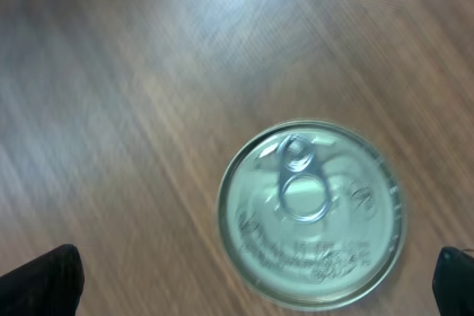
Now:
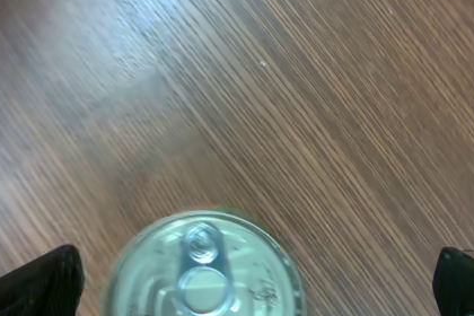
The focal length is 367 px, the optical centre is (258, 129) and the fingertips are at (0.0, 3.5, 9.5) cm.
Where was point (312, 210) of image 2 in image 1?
[429, 123]
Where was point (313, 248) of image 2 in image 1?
[428, 160]
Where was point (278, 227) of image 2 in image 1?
[392, 136]
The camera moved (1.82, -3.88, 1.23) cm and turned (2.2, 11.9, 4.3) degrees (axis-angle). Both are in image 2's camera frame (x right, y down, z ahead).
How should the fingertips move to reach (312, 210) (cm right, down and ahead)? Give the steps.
Same point in image 1: (429, 123)
Lens distortion: small
Corrected for the turn = (429, 123) rotated by (-2.2, -11.9, -4.3) degrees = (343, 128)
Disparity in y = 128 - 210 = -82 px
Pixels from centre = 128 - 129 = -1 px
Depth = (focal length × move down - pixels from centre × move ahead) / disparity = (367 × (-3.88) - (-1) × 1.23) / (-82) = (-1423.96 - (-1.23)) / (-82) = -1422.73 / (-82) = 17.4 cm
Right of the camera = (x - centre x) × depth / focal length = (312 - 258) × 17.4 / 367 = 2.6 cm
Down from the camera = (y - centre y) × depth / focal length = (210 - 129) × 17.4 / 367 = 3.8 cm
Offset = (right, down, depth) - fingertips = (2.6, 3.8, 17.4) - (0.0, 3.5, 9.5) = (2.6, 0.3, 7.9) cm
If I closed now, would that point be between the fingertips? no
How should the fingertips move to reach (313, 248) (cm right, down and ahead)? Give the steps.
Same point in image 1: (428, 160)
Lens distortion: small
Corrected for the turn = (428, 160) rotated by (-2.2, -11.9, -4.3) degrees = (345, 162)
Disparity in y = 162 - 248 = -86 px
Pixels from centre = 162 - 129 = 33 px
Depth = (focal length × move down - pixels from centre × move ahead) / disparity = (367 × (-3.88) - 33 × 1.23) / (-86) = (-1423.96 - 40.59) / (-86) = -1464.55 / (-86) = 17.0 cm
Right of the camera = (x - centre x) × depth / focal length = (313 - 258) × 17.0 / 367 = 2.5 cm
Down from the camera = (y - centre y) × depth / focal length = (248 - 129) × 17.0 / 367 = 5.5 cm
Offset = (right, down, depth) - fingertips = (2.5, 5.5, 17.0) - (0.0, 3.5, 9.5) = (2.5, 2.0, 7.5) cm
If I closed now, would that point be between the fingertips? no
